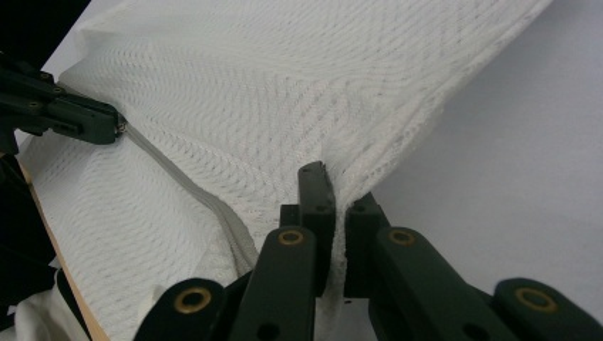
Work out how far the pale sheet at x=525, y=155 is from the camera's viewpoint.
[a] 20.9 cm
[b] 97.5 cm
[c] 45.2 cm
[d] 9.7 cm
[d]
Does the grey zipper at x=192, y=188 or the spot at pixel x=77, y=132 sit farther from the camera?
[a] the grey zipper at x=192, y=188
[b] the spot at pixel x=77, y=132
[b]
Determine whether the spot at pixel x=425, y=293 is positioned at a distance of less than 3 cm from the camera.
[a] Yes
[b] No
[b]
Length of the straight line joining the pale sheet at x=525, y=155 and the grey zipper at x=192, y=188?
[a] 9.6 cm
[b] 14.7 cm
[b]
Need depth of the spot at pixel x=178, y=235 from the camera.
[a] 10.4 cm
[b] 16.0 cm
[b]
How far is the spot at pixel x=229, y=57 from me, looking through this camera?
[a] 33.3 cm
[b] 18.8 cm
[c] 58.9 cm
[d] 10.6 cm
[b]
